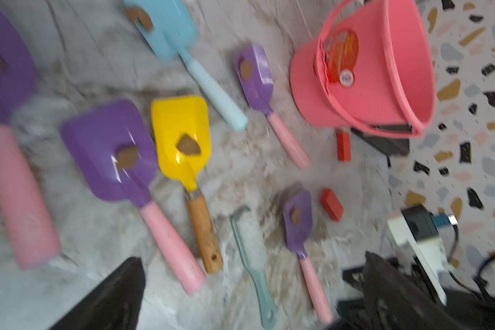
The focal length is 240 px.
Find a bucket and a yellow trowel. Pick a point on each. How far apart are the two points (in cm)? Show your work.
Bucket: pixel (362, 81), depth ~ 32.9 cm
Yellow trowel: pixel (180, 114), depth ~ 27.5 cm
Gap across the image ~ 23.9 cm
Depth gap = 32.9 - 27.5 = 5.4 cm
Distance = sqrt(gap across the image**2 + depth gap**2) = sqrt(23.9**2 + 5.4**2) = 24.5 cm
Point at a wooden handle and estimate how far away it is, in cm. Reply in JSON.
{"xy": [201, 219], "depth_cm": 27.0}
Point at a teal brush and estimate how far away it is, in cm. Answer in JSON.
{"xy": [244, 221], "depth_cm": 33.0}
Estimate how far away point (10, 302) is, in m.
0.184
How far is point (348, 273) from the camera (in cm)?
35.1
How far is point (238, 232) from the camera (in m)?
0.328
